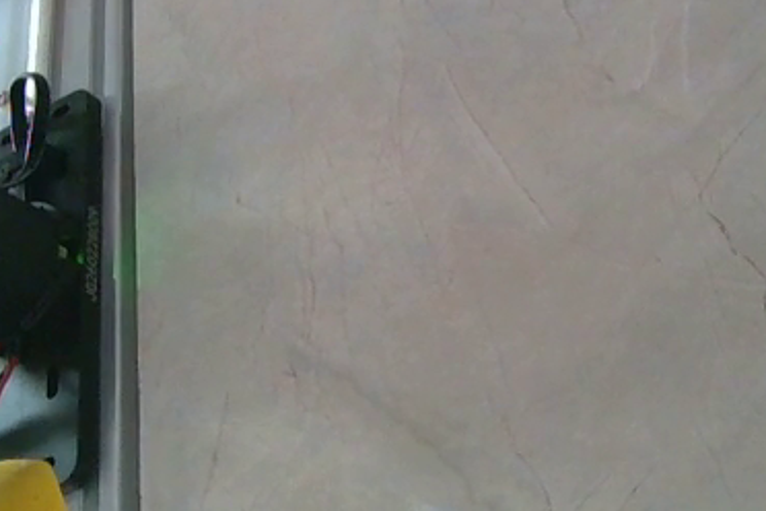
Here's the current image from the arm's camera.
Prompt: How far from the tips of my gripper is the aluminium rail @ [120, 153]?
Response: 34.1 centimeters.

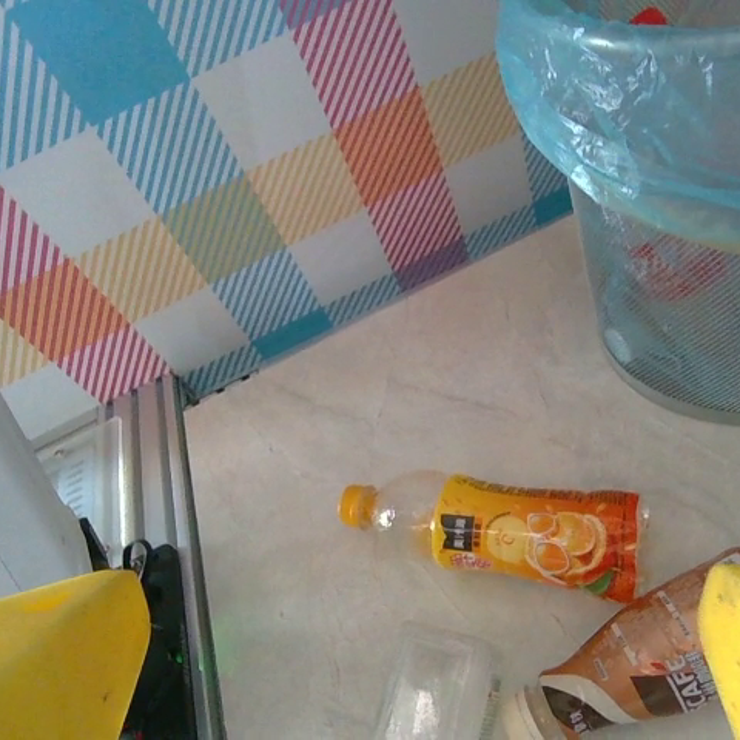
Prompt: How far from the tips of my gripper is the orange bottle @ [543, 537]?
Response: 28.2 centimeters.

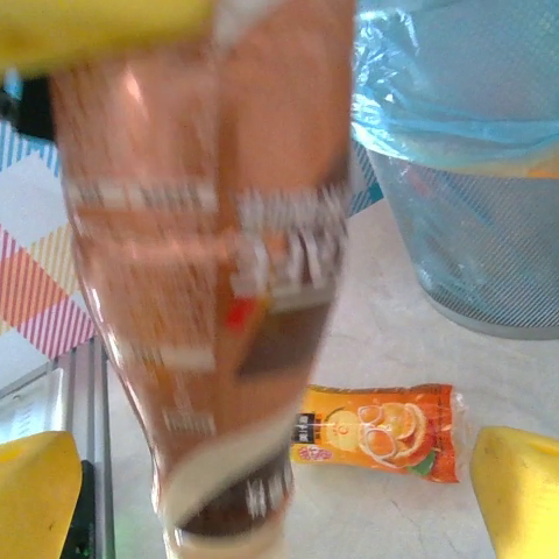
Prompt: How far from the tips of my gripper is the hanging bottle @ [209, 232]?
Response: 4.8 centimeters.

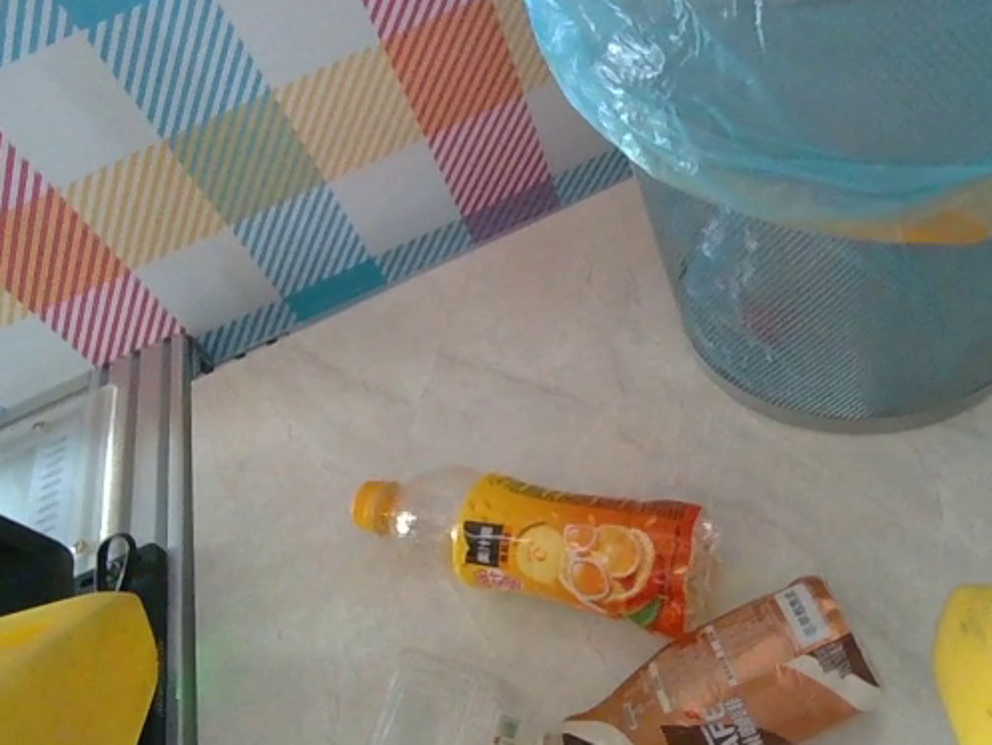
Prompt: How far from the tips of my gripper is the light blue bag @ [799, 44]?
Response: 21.4 centimeters.

